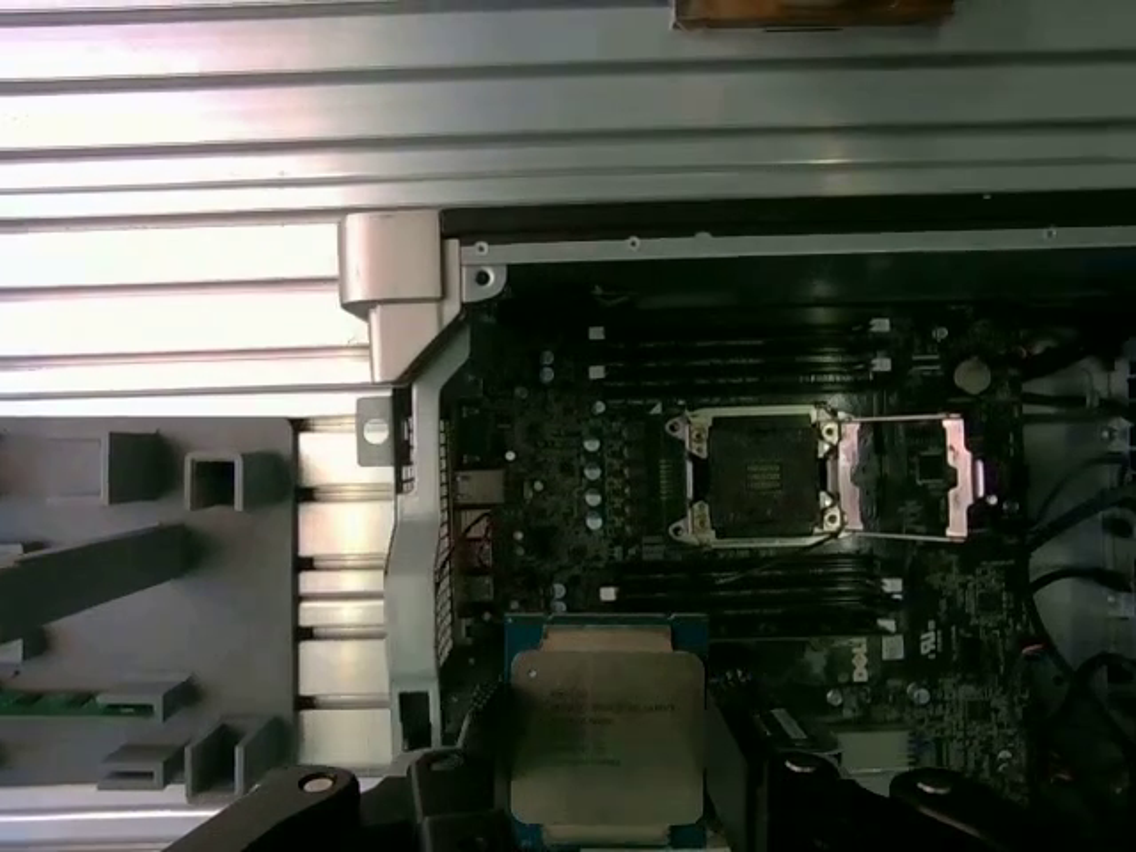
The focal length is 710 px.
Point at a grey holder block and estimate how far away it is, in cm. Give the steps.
Pixel: (238, 749)
Opposite edges: (185, 758), (284, 758)
Apparent size = 284 - 185 = 99 px
Physical size ~ 5.1 cm
Depth = focal length * physical size / apparent size = 710 * 5.1 / 99 = 36.6 cm
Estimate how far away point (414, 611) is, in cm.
22.8
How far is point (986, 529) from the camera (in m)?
0.379
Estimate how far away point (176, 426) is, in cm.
39.5
